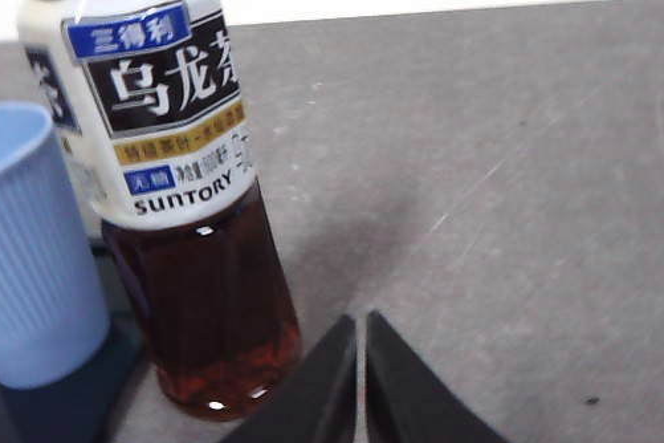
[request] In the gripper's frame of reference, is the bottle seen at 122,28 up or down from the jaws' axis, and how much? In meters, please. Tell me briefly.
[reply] Go 0.054 meters up.
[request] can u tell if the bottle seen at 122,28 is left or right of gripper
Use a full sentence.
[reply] For alignment with the bottle seen at 122,28, the direction of travel is left.
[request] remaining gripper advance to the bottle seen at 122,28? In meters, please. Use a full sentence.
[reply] In the gripper's forward direction, the gap from the tips to the bottle seen at 122,28 measures 0.064 meters.
